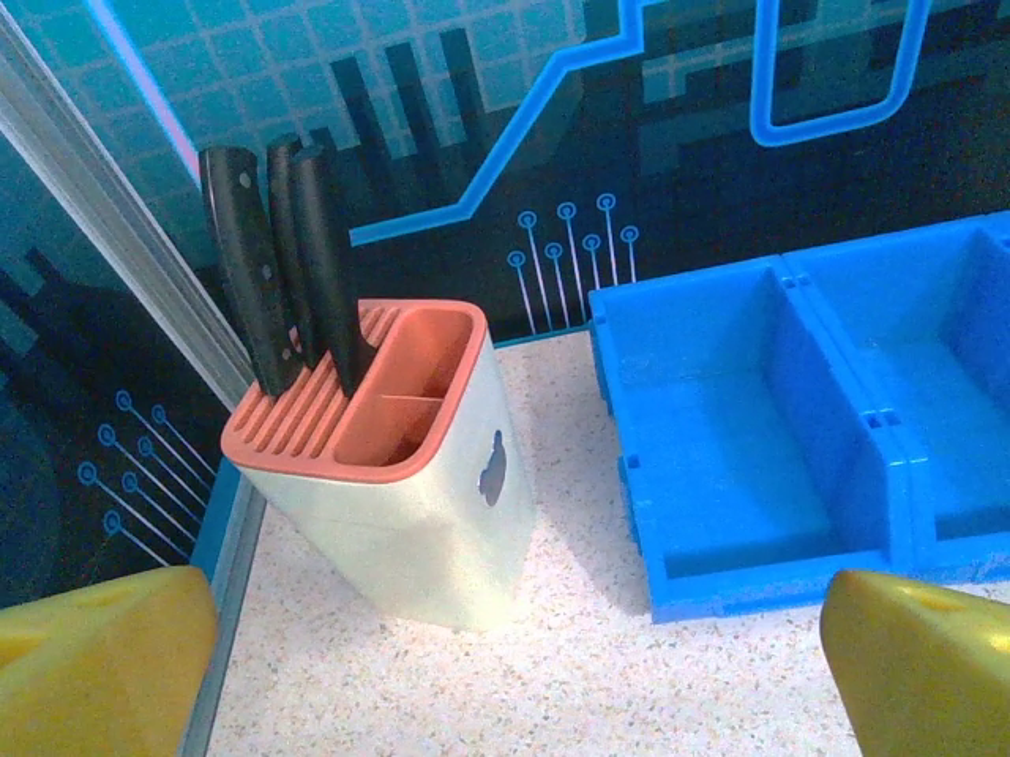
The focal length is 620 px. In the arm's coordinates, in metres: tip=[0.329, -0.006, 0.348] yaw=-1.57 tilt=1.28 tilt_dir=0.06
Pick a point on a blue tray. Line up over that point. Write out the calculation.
Blue tray: at (794, 453)
Spot straight below the gripper: below the image
Gap right in the image ≈ 0.160 m
Gap up in the image ≈ 0.264 m
Image right, in the arm's axes = (cos(yaw), sin(yaw)) = (cos(-1.57), sin(-1.57)) = (0.001, -1.000)
Image up, in the arm's axes = (-sin(yaw), cos(yaw)) = (1.000, 0.001)
Move = gap right × image right + gap up × image up = 0.160 × (0.001, -1.000) + 0.264 × (1.000, 0.001) = (0.264, -0.160) m
Goal = tip + move = (0.329, -0.006) + (0.264, -0.160) = (0.593, -0.166) m
Distance to move = √(0.264² + (-0.160)²) = 0.309 m
Lined up before moving (within 0.02 m)? 0.309 ≥ 0.02, so no
